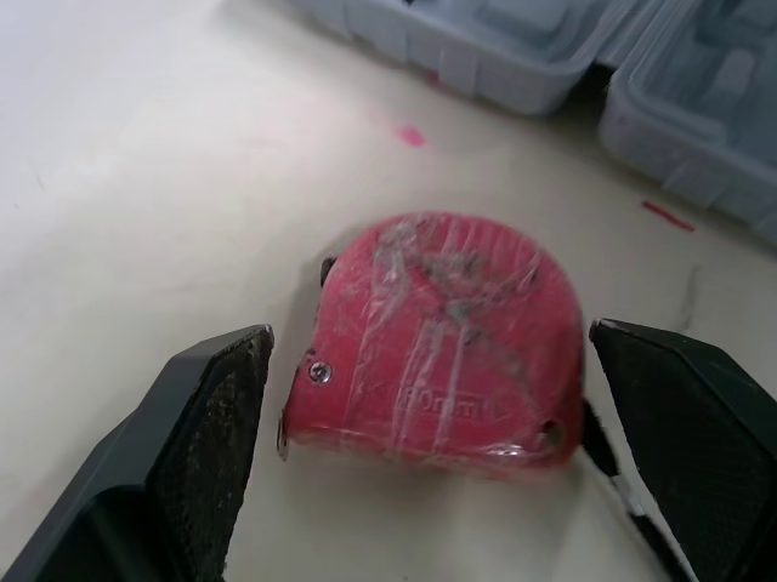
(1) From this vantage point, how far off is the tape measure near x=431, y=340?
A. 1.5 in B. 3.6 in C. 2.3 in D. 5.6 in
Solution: B.
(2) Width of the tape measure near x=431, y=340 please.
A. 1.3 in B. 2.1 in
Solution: B.
